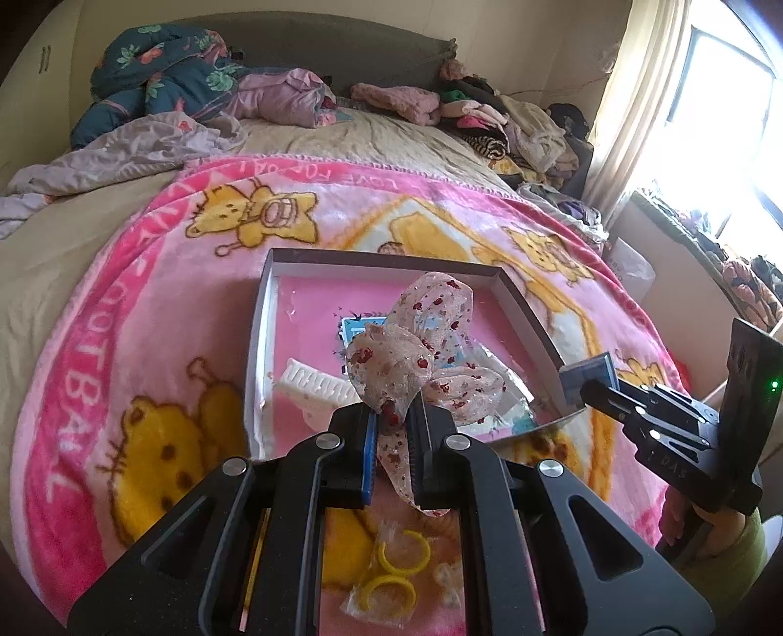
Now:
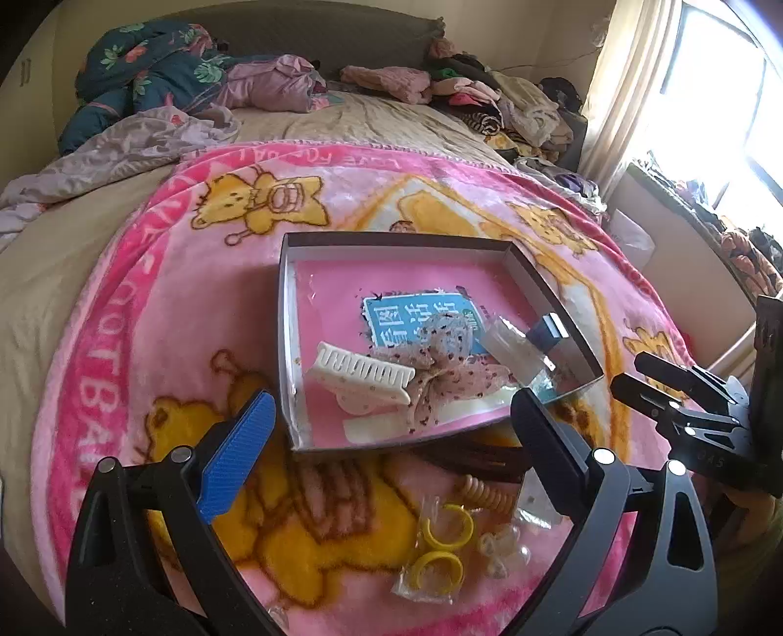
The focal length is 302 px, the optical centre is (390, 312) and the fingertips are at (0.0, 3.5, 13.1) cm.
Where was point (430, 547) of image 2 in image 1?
[384, 570]
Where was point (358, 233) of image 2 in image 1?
[344, 253]
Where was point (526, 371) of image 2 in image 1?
[502, 400]
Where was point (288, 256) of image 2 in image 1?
[272, 271]
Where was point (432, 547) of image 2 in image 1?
[385, 570]
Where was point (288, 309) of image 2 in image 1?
[266, 323]
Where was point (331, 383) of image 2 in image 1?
[297, 399]
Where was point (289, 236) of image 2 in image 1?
[275, 251]
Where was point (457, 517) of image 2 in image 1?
[414, 543]
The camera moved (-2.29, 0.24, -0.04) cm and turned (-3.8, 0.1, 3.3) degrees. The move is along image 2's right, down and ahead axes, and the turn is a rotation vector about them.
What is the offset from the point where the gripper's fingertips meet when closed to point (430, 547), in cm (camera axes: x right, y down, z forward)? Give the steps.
In image 1: (384, 570)
Lens distortion: too large to triangulate
Estimated depth ≈ 16.2 cm
Right of the camera ≈ 2.8 cm
Down from the camera ≈ 16.3 cm
Offset = (right, down, depth) − fingertips = (2.8, 16.3, 16.2) − (0.0, 3.5, 13.1) = (2.8, 12.8, 3.1) cm
Between the fingers? no
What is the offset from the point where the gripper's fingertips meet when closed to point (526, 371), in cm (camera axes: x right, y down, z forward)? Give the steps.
In image 1: (502, 400)
Lens distortion: too large to triangulate
Estimated depth ≈ 27.4 cm
Right of the camera ≈ 13.5 cm
Down from the camera ≈ 5.9 cm
Offset = (right, down, depth) − fingertips = (13.5, 5.9, 27.4) − (0.0, 3.5, 13.1) = (13.5, 2.4, 14.3) cm
Between the fingers? no
